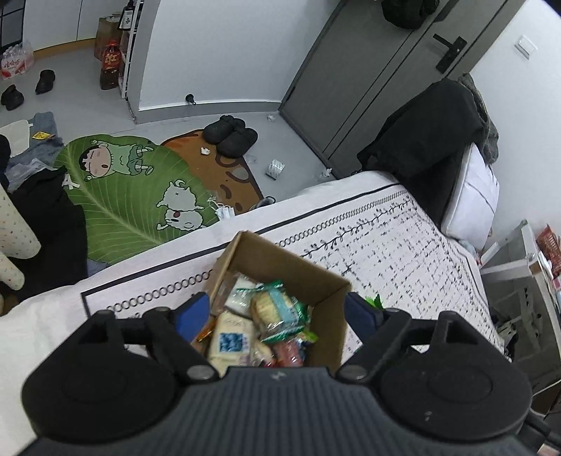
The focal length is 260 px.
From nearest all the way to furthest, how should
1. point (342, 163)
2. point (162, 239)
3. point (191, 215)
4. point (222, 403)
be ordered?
point (222, 403) → point (162, 239) → point (191, 215) → point (342, 163)

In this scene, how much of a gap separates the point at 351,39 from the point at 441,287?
127.8cm

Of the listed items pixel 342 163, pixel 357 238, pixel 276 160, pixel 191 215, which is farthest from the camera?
pixel 342 163

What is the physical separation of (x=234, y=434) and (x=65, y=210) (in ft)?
2.95

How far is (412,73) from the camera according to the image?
0.92m

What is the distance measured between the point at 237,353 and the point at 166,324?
0.583 ft

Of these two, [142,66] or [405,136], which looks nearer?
[405,136]

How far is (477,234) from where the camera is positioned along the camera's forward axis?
0.69 m

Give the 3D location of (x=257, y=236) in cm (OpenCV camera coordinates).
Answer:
(-2.3, 0.3, 30.1)

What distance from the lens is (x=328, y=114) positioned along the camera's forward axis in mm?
1350

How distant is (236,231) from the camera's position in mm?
397

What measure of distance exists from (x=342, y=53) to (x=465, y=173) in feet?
3.25

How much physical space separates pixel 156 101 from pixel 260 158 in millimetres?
598

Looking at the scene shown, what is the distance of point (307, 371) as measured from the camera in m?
0.06

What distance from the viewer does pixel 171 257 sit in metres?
0.33

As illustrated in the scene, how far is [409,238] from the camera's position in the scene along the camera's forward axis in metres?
0.58

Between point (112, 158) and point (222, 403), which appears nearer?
point (222, 403)

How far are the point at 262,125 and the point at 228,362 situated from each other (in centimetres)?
142.8

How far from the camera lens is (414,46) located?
0.85 m

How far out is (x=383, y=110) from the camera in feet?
3.65

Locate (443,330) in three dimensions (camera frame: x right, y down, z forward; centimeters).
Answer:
(6.0, 3.5, 7.5)

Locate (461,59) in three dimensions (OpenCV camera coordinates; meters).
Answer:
(0.794, -0.750, 0.715)

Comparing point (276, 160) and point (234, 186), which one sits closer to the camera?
point (234, 186)
